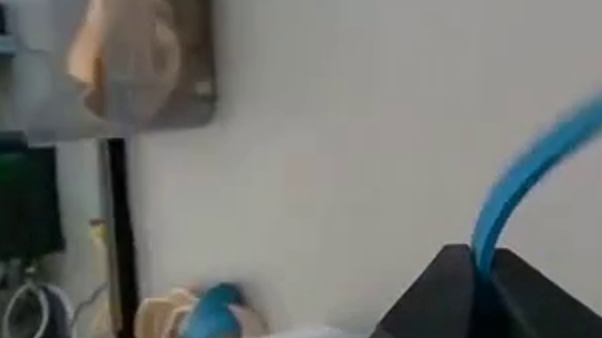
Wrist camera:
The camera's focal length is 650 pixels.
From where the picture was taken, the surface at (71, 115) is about 52.9 cm away.
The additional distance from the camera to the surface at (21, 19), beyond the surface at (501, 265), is 287.1 cm.
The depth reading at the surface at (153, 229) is 56.6 cm.
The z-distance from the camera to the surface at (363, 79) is 37.4 cm.
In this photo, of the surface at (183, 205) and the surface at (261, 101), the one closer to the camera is the surface at (261, 101).
